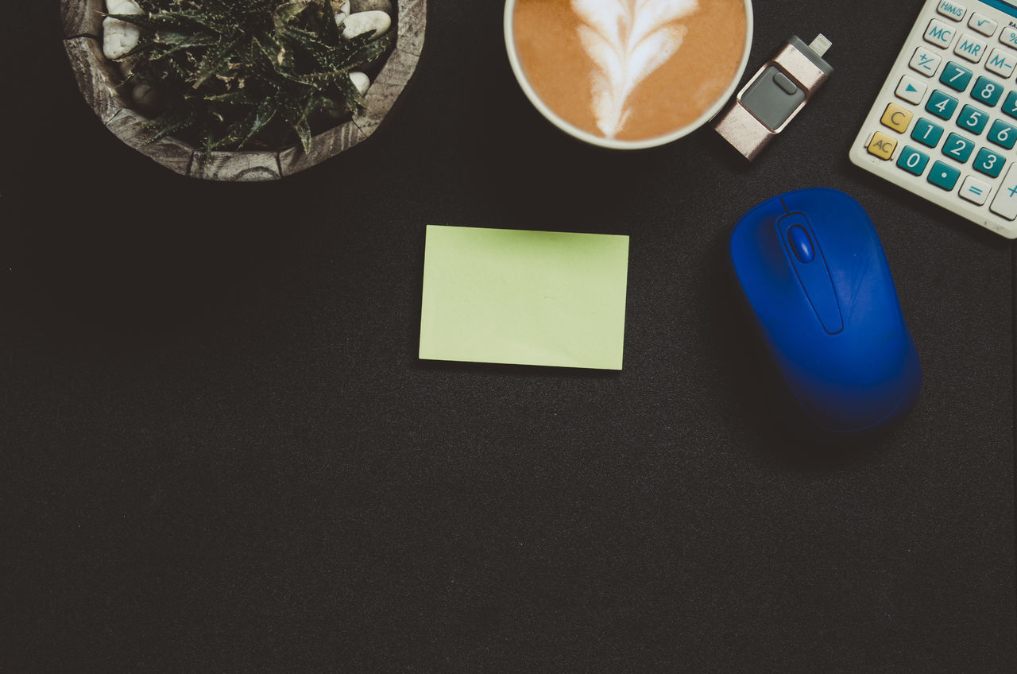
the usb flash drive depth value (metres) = 0.31
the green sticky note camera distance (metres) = 0.32
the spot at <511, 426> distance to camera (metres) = 0.33
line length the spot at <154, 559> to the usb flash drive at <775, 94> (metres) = 0.30
